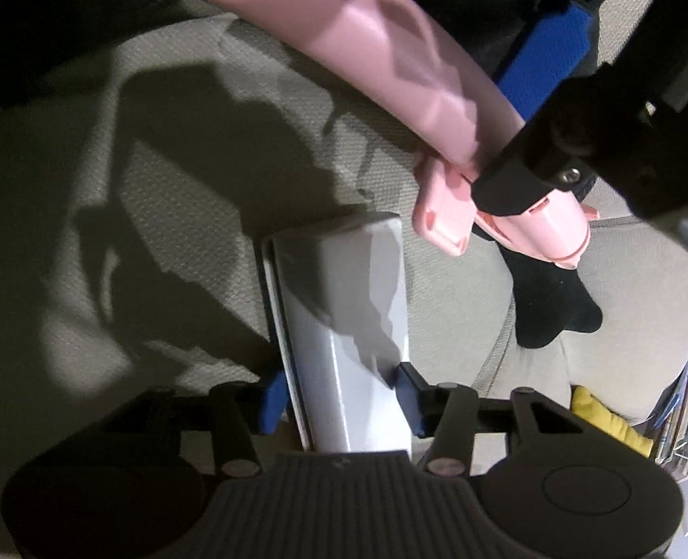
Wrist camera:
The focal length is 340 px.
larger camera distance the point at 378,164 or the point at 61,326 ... point at 378,164
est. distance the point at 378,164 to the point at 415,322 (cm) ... 9.3
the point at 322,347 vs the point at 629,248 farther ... point at 629,248
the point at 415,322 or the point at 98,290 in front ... point at 98,290
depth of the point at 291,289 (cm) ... 12.0
